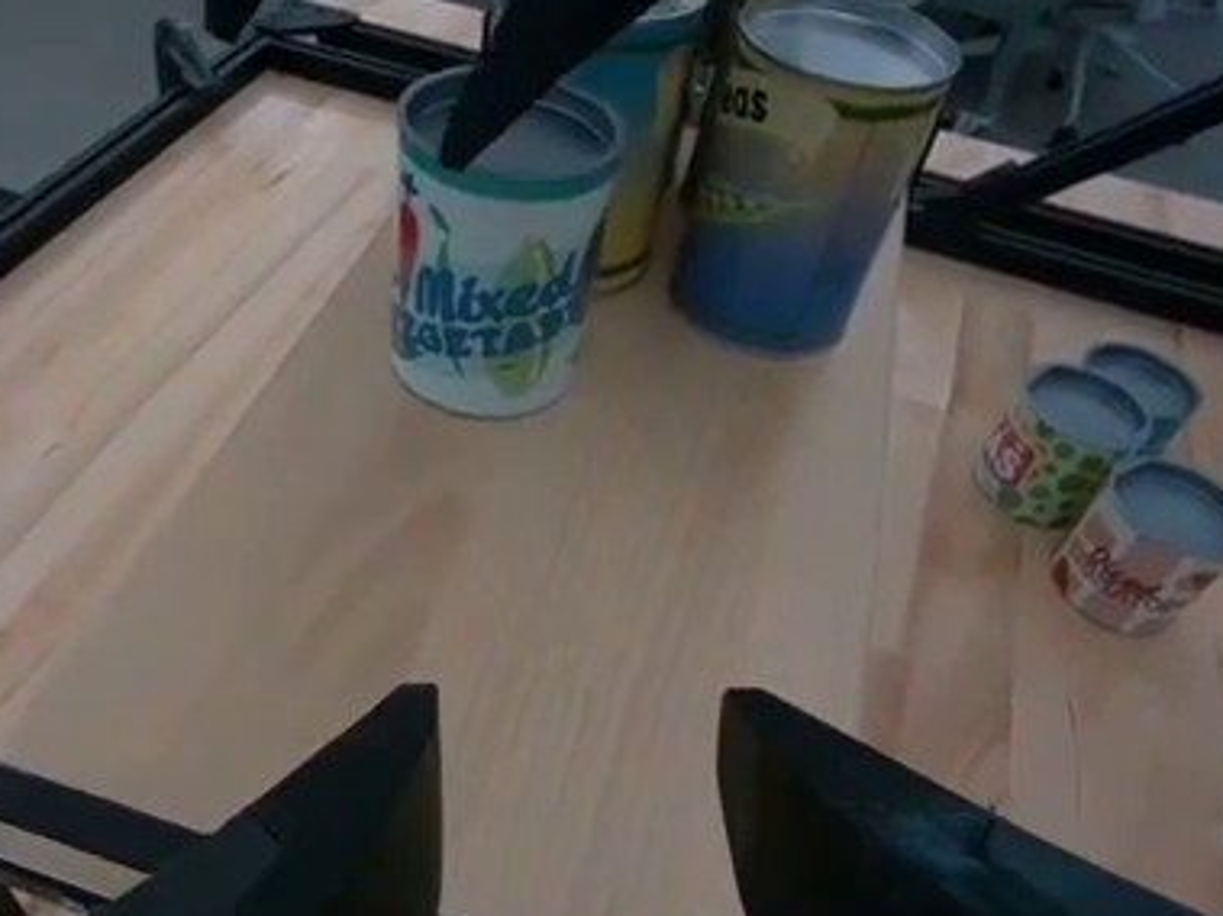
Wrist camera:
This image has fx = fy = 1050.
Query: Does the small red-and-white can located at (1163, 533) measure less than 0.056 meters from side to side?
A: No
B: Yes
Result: A: No
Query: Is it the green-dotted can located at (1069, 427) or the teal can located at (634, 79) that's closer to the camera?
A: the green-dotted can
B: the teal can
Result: B: the teal can
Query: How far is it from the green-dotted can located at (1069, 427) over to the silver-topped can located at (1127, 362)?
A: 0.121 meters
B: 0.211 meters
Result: A: 0.121 meters
